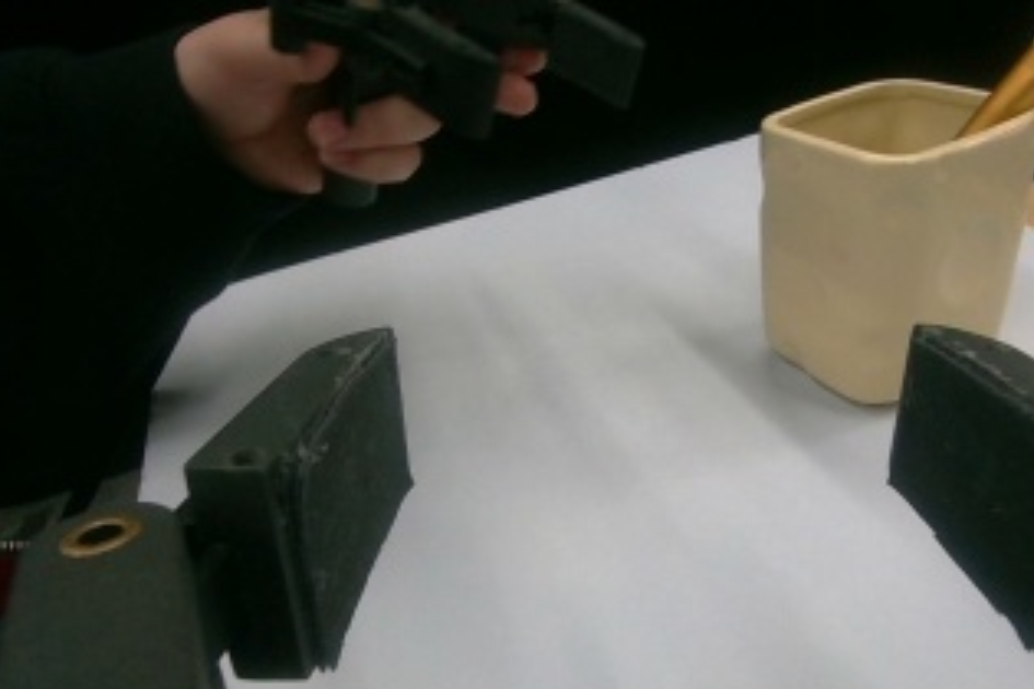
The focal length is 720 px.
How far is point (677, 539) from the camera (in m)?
0.264
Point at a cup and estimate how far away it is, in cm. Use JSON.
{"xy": [894, 205], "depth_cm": 24.8}
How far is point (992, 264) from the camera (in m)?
0.279
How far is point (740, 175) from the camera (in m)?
0.550
